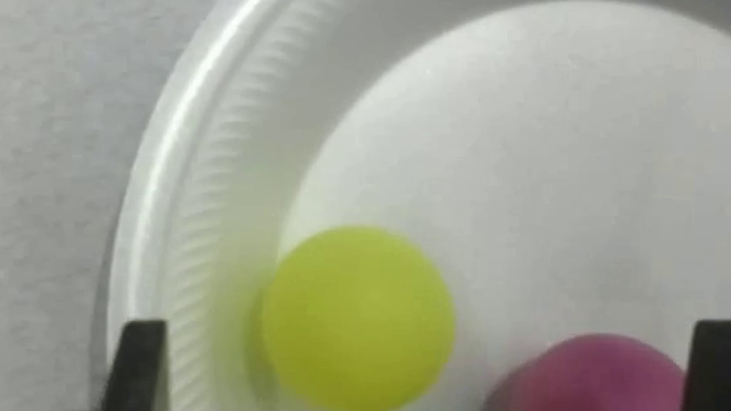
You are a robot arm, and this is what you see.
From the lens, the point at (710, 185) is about 24 cm away.
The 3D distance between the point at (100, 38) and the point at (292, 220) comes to 6 cm.
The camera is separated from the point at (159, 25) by 21 cm.
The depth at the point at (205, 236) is 20 cm.
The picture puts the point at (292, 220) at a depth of 22 cm.
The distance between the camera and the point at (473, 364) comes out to 22 cm.
